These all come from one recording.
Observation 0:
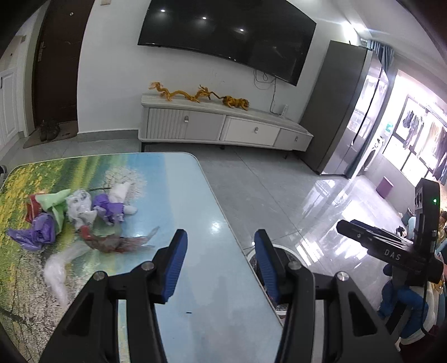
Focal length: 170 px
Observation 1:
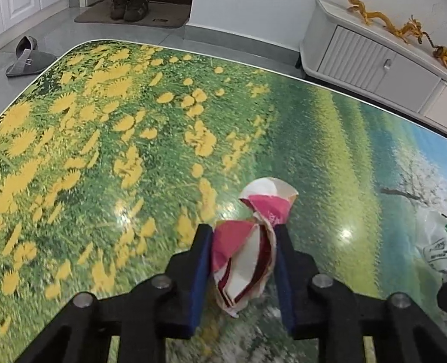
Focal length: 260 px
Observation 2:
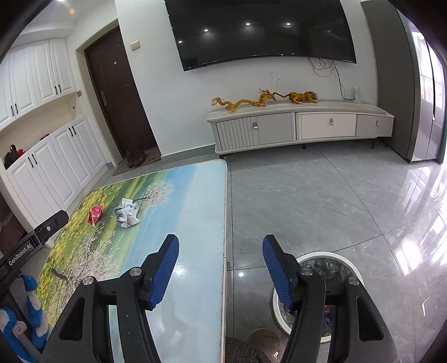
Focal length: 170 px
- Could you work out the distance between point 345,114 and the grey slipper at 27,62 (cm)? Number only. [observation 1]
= 126.8
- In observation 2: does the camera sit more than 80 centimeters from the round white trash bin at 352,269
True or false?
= False.
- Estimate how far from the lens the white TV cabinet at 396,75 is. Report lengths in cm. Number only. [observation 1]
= 88.7
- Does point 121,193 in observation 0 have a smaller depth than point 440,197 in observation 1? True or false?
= False.
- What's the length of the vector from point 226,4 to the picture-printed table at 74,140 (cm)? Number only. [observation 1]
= 126.4
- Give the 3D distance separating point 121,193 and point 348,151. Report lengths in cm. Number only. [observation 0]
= 239.8
